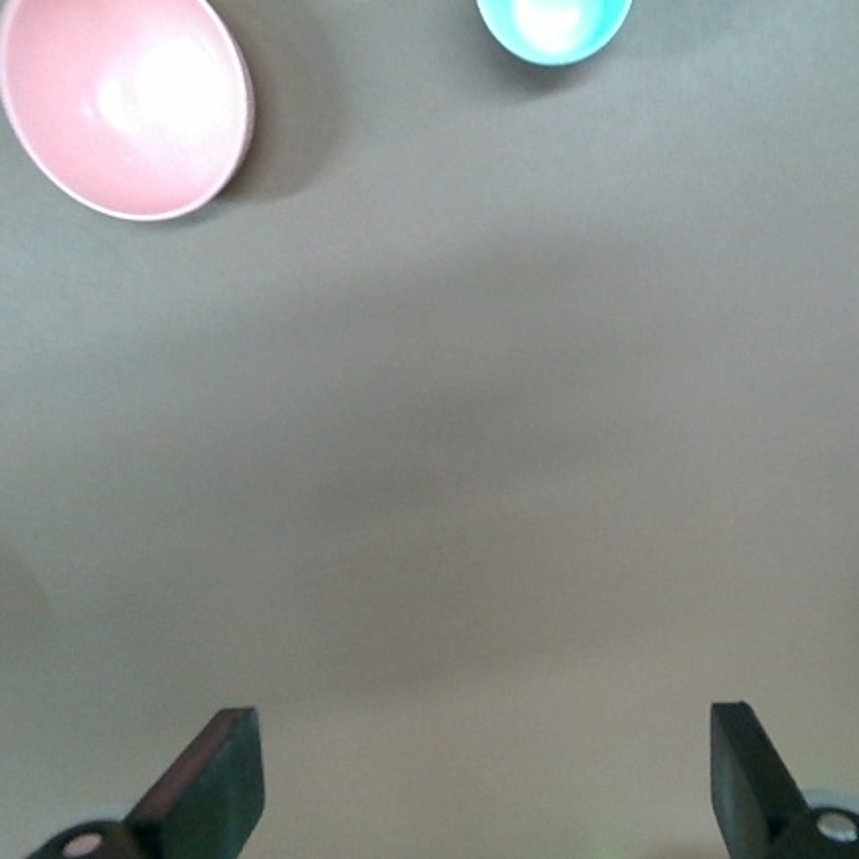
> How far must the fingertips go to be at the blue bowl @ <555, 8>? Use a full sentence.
From the fingertips, the distance to the blue bowl @ <555, 8> comes to 397 millimetres.
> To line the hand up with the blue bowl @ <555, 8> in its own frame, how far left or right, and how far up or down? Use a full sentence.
The gripper should go 22 millimetres to the right and 266 millimetres up.
